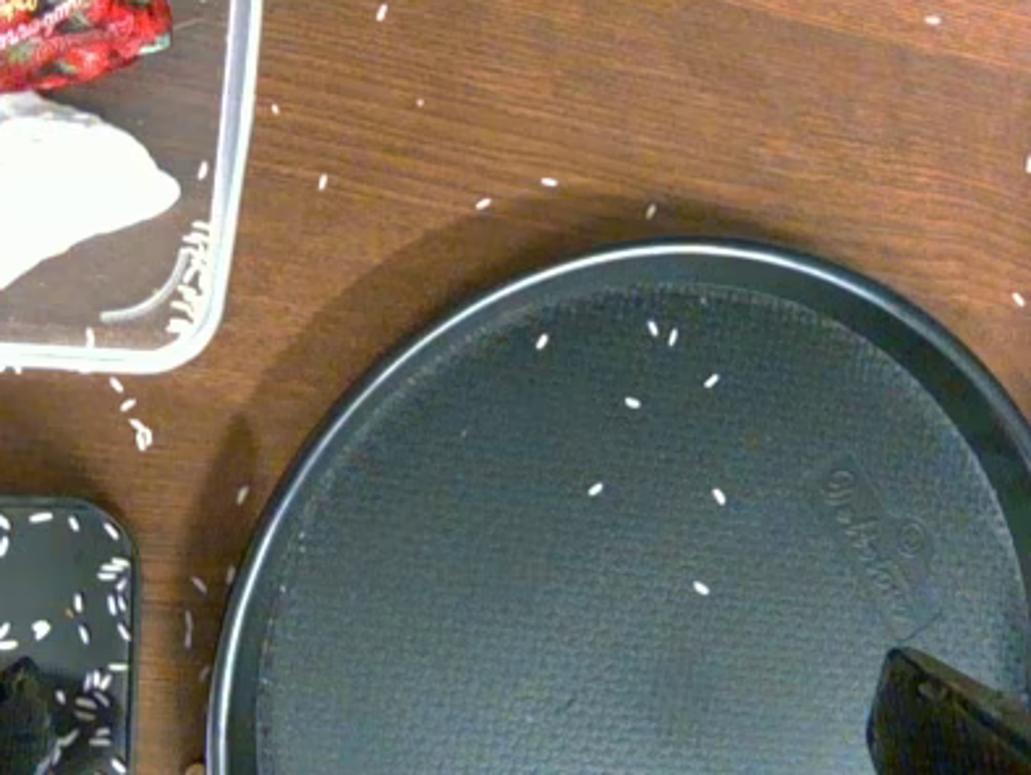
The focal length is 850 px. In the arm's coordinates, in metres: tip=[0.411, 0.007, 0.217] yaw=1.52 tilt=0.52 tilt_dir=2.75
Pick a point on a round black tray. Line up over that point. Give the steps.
Round black tray: pixel (679, 485)
Spot straight below the gripper: (350, 508)
Gap right in the image ≈ 0.131 m
Gap up in the image ≈ 0.009 m
Image right, in the arm's axes = (cos(yaw), sin(yaw)) = (cos(1.52), sin(1.52)) = (0.051, 0.999)
Image up, in the arm's axes = (-sin(yaw), cos(yaw)) = (-0.999, 0.051)
Move = gap right × image right + gap up × image up = 0.131 × (0.051, 0.999) + 0.009 × (-0.999, 0.051) = (-0.002, 0.131) m
Target = tip + move = (0.411, 0.007) + (-0.002, 0.131) = (0.409, 0.138) m
Length of the move = √((-0.002)² + 0.131²) = 0.131 m
Lined up before moving (within 0.02 m)? 0.131 ≥ 0.02, so no
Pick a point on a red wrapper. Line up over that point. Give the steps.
Red wrapper: pixel (27, 17)
Spot straight below the gripper: (350, 508)
Gap right in the image ≈ -0.112 m
Gap up in the image ≈ 0.166 m
Image right, in the arm's axes = (cos(yaw), sin(yaw)) = (cos(1.52), sin(1.52)) = (0.051, 0.999)
Image up, in the arm's axes = (-sin(yaw), cos(yaw)) = (-0.999, 0.051)
Move = gap right × image right + gap up × image up = -0.112 × (0.051, 0.999) + 0.166 × (-0.999, 0.051) = (-0.172, -0.103) m
Target = tip + move = (0.411, 0.007) + (-0.172, -0.103) = (0.239, -0.096) m
Length of the move = √((-0.172)² + (-0.103)²) = 0.200 m
Lined up before moving (within 0.02 m)? 0.200 ≥ 0.02, so no
